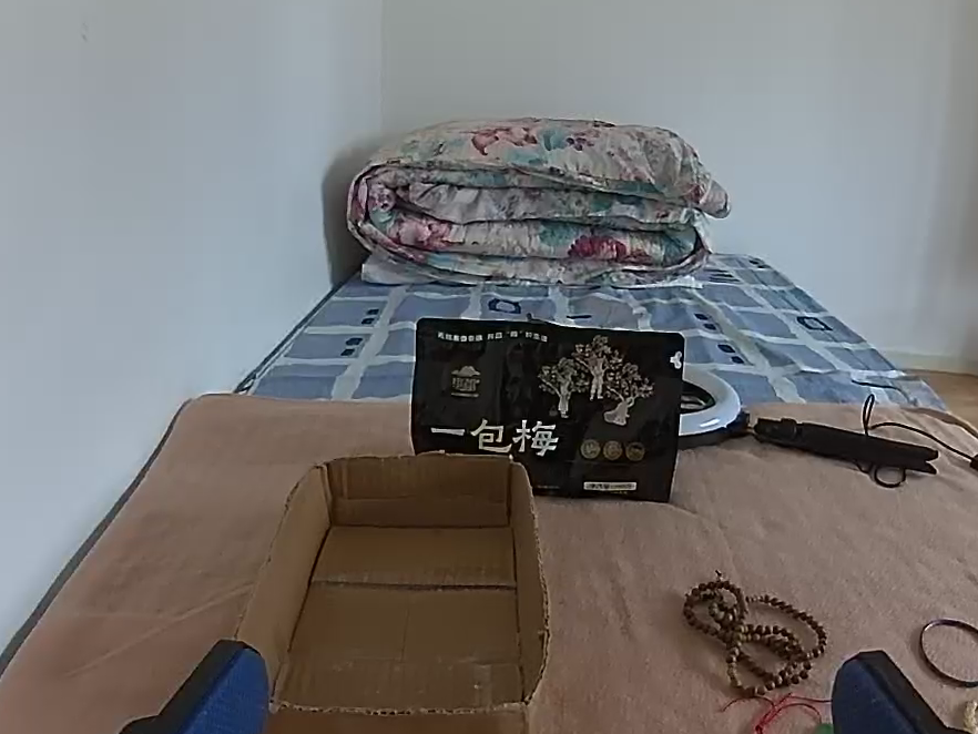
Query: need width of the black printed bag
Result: 0.149 metres
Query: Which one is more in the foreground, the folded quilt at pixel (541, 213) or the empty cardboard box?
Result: the empty cardboard box
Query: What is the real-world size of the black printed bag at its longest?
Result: 0.236 metres
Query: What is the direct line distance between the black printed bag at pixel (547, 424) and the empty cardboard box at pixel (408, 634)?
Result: 0.235 metres
